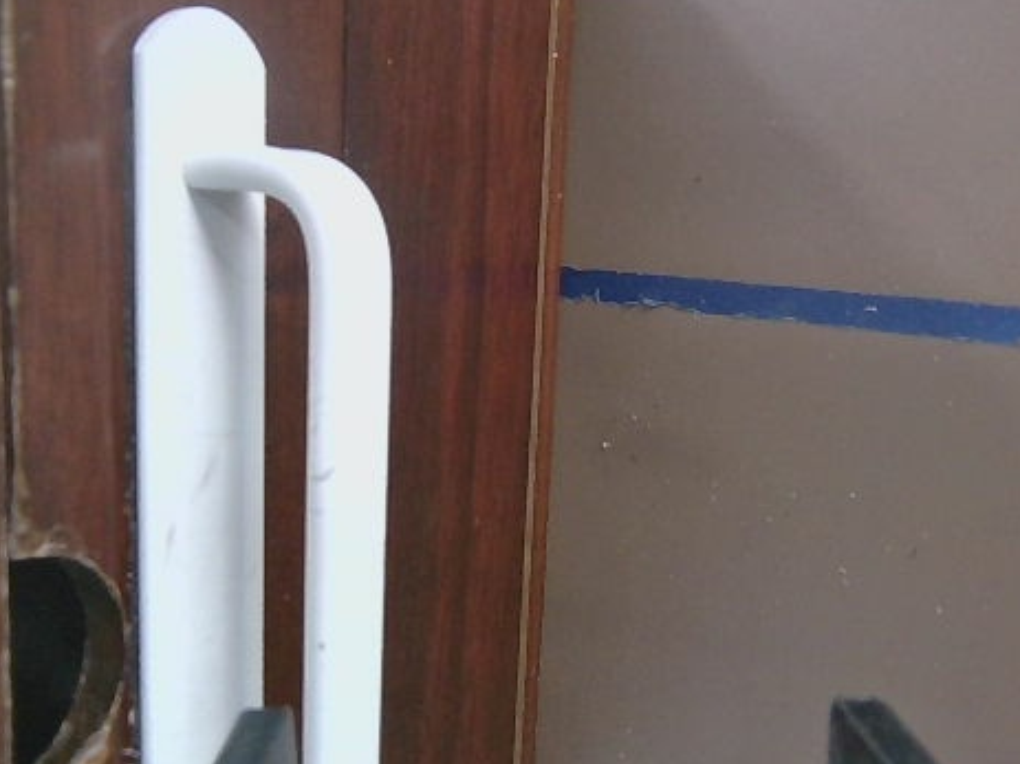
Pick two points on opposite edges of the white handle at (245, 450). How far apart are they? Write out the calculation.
Real size ≈ 3.9 cm
Endpoints: (140, 451), (387, 449)
Size in pixels = √((387 - 140)² + (451 - 449)²) = 247 px
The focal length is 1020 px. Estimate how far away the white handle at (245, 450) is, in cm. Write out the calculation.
Distance from the camera = focal length × real size / size in pixels = 1020 × 3.9 / 247 = 16.1 cm
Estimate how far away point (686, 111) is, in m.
0.291
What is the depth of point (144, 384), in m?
0.161
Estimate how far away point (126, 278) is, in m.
0.158
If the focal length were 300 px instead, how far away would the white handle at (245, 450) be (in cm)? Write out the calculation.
Distance from the camera = focal length × real size / size in pixels = 300 × 3.9 / 247 = 4.7 cm
